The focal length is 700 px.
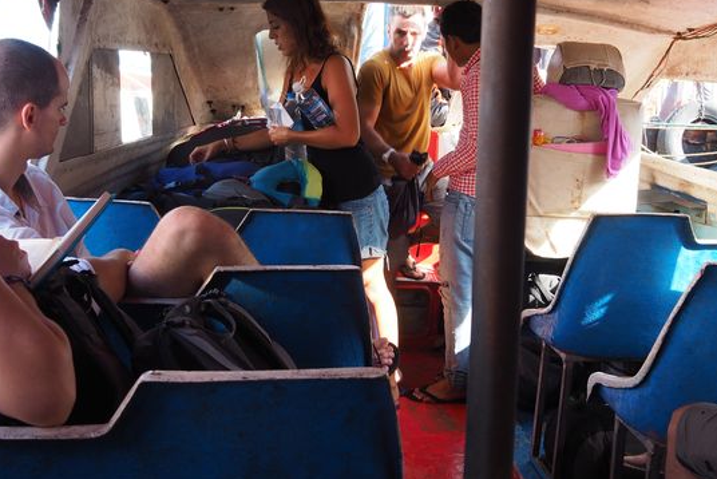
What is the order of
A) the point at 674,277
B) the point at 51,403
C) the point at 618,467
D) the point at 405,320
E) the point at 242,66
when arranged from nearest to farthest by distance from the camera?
the point at 51,403, the point at 618,467, the point at 674,277, the point at 405,320, the point at 242,66

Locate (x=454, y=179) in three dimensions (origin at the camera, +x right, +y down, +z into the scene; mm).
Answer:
(411, -256, 3004)

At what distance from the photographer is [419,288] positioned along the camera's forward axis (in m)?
4.02

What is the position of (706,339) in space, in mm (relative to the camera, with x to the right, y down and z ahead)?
(858, 245, 1720)

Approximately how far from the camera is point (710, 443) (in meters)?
1.53

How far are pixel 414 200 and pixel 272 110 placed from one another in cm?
96

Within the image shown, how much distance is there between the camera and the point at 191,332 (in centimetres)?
124

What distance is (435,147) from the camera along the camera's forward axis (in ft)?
17.2

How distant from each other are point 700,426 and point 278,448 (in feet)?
3.58

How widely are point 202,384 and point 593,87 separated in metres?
2.59

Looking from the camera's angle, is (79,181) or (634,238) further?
(79,181)

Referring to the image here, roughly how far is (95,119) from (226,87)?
6.29 feet

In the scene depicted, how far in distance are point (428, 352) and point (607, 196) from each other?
1.37 meters

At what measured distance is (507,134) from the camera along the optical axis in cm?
74

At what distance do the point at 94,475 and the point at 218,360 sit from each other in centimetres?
31

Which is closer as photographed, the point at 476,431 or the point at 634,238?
the point at 476,431

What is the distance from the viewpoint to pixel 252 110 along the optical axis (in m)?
5.11

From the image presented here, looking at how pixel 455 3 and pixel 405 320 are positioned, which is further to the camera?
pixel 405 320

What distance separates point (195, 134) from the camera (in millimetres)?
4357

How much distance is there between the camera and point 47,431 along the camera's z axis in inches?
36.2

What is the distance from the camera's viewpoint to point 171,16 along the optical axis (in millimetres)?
4164

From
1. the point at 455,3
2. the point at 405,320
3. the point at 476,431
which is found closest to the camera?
the point at 476,431

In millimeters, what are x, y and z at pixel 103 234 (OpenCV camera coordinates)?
(-907, -16, 2473)
